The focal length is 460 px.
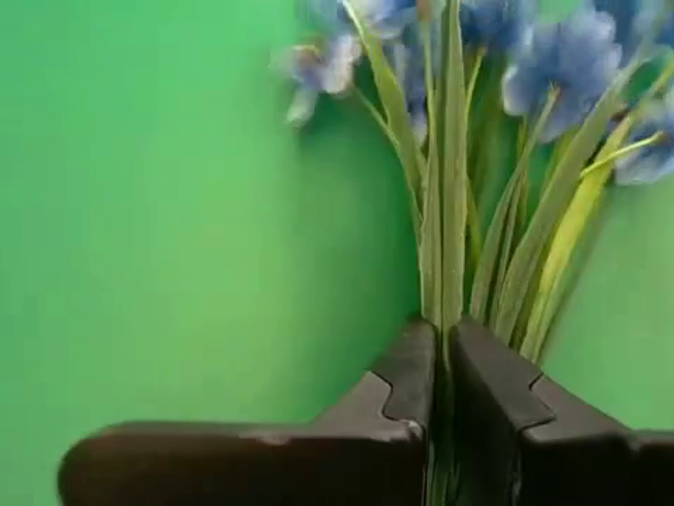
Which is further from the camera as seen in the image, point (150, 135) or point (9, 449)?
point (150, 135)

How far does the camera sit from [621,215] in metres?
0.13

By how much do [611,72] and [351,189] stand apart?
77 millimetres

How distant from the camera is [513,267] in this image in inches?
4.45

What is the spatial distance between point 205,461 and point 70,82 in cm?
14.3

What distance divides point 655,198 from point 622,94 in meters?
0.04

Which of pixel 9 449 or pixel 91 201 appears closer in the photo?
pixel 9 449

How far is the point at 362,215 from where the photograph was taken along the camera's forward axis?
0.425ft

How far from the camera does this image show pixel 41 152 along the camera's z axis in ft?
0.44

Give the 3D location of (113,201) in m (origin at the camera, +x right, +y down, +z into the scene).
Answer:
(-0.060, -0.014, 0.130)

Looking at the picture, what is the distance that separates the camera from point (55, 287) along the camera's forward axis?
4.77 inches

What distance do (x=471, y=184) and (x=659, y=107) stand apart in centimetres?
5.7

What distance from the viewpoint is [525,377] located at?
0.07 metres

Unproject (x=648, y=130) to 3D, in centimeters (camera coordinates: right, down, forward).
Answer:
(8.6, -3.4, 11.7)

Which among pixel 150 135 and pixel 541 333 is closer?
pixel 541 333

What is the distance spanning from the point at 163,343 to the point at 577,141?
0.392ft

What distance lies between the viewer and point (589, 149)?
0.382 feet

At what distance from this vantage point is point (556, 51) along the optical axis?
11.4 cm

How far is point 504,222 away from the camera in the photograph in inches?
4.60

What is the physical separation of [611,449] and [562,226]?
0.309ft

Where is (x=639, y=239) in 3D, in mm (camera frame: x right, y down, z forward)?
(92, -4, 128)
